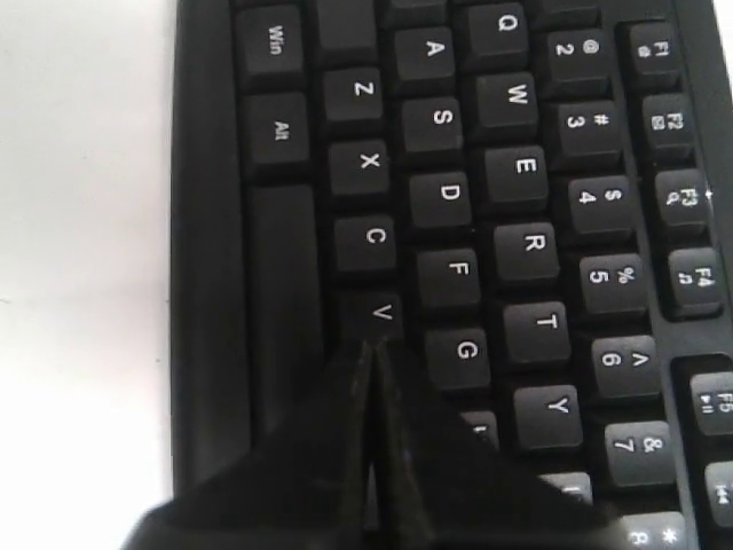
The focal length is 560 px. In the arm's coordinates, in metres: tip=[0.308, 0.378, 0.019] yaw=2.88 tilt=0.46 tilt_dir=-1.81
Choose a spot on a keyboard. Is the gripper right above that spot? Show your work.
Keyboard: pixel (482, 183)
Going straight down, the gripper lands at: (372, 402)
Offset right in the image ≈ 0.026 m
Offset up in the image ≈ 0.053 m
Image right, in the arm's axes = (cos(yaw), sin(yaw)) = (cos(2.88), sin(2.88)) = (-0.966, 0.259)
Image up, in the arm's axes = (-sin(yaw), cos(yaw)) = (-0.259, -0.966)
Move = offset right · image right + offset up · image up = 0.026 · (-0.966, 0.259) + 0.053 · (-0.259, -0.966) = (-0.039, -0.044) m
Target = tip + move = (0.308, 0.378) + (-0.039, -0.044) = (0.269, 0.334) m
Distance to move = √((-0.039)² + (-0.044)²) = 0.059 m
Lined up (within 0.02 m)? 0.059 ≥ 0.02, so no
